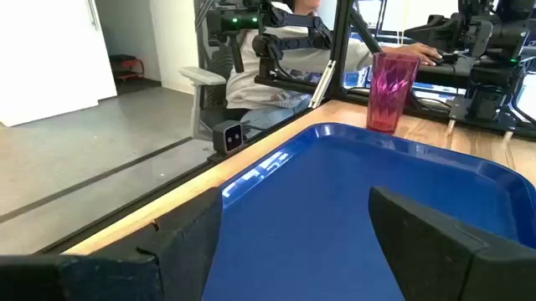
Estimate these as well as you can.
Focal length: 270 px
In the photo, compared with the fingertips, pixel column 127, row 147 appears higher.
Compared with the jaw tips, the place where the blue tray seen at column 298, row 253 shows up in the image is lower.
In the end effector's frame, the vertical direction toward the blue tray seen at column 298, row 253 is down.
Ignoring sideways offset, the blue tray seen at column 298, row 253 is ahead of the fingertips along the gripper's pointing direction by 14.4 centimeters.
